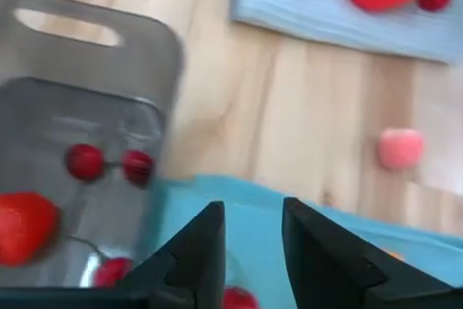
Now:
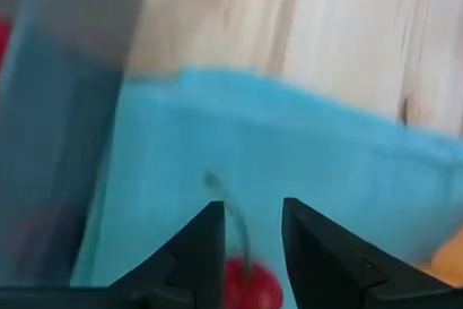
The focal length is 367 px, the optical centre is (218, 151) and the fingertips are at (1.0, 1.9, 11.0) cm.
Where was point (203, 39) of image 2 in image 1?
[208, 158]
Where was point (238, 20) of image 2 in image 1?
[227, 147]
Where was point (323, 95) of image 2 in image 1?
[279, 191]
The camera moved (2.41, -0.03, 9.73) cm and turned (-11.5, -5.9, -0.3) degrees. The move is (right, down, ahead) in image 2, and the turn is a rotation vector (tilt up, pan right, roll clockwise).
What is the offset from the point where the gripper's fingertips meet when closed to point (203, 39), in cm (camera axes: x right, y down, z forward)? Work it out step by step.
Match in image 1: (208, 158)
Lens distortion: small
Without the rotation = (208, 158) rotated by (11.5, 5.9, 0.3) degrees = (246, 83)
Parallax in y = 83 - 39 = 44 px
Pixels from centre = 83 - 151 = -68 px
Depth = (focal length * move down - pixels from centre * move ahead) / parallax = (367 * (-0.03) - (-68) * 9.73) / 44 = (-11.01 - (-661.64)) / 44 = 650.63 / 44 = 14.8 cm
Right of the camera = (x - centre x) * depth / focal length = (203 - 218) * 14.8 / 367 = -0.6 cm
Down from the camera = (y - centre y) * depth / focal length = (39 - 151) * 14.8 / 367 = -4.5 cm
From the fingertips = (right, down, depth) - fingertips = (-0.6, -4.5, 14.8) - (1.0, 1.9, 11.0) = (-1.6, -6.4, 3.8) cm
Between the fingers? no
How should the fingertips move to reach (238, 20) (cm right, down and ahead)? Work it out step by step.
Match in image 1: (227, 147)
Lens distortion: small
Without the rotation = (227, 147) rotated by (11.5, 5.9, 0.3) degrees = (266, 72)
Parallax in y = 72 - 20 = 52 px
Pixels from centre = 72 - 151 = -79 px
Depth = (focal length * move down - pixels from centre * move ahead) / parallax = (367 * (-0.03) - (-79) * 9.73) / 52 = (-11.01 - (-768.67)) / 52 = 757.66 / 52 = 14.6 cm
Right of the camera = (x - centre x) * depth / focal length = (238 - 218) * 14.6 / 367 = 0.8 cm
Down from the camera = (y - centre y) * depth / focal length = (20 - 151) * 14.6 / 367 = -5.2 cm
From the fingertips = (right, down, depth) - fingertips = (0.8, -5.2, 14.6) - (1.0, 1.9, 11.0) = (-0.2, -7.1, 3.6) cm
Between the fingers? no
